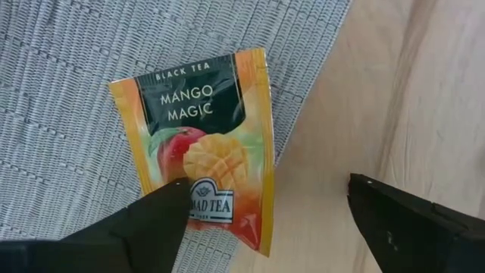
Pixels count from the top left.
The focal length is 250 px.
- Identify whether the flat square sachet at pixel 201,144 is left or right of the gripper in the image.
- left
